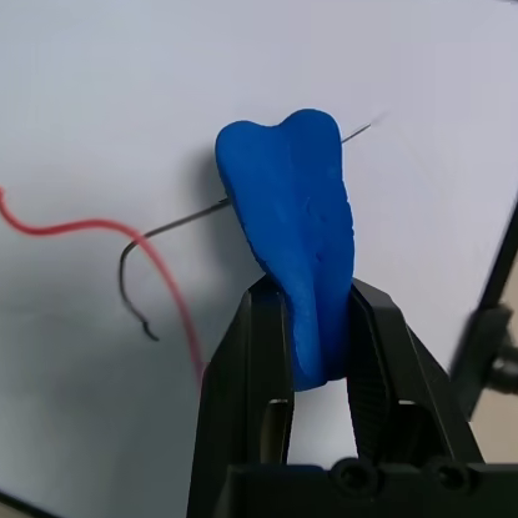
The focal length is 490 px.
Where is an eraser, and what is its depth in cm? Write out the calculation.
Pixel: (292, 230)
Edges: (272, 126), (340, 377)
Size in pixels = √((340 − 272)² + (377 − 126)²) = 260 px
Physical size ≈ 6.6 cm
Depth = focal length × physical size / size in pixels = 490 × 6.6 / 260 = 12.4 cm
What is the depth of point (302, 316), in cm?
12.0
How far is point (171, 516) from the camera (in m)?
0.193
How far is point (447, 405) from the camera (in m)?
0.088
